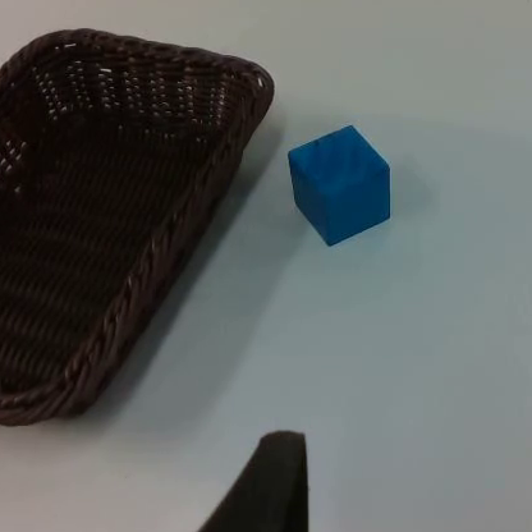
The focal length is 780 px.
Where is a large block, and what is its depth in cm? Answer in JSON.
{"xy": [339, 184], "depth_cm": 47.9}
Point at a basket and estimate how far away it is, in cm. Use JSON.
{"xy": [74, 215], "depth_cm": 52.4}
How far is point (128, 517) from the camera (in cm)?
39.9
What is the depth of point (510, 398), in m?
0.431
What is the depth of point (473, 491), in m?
0.397
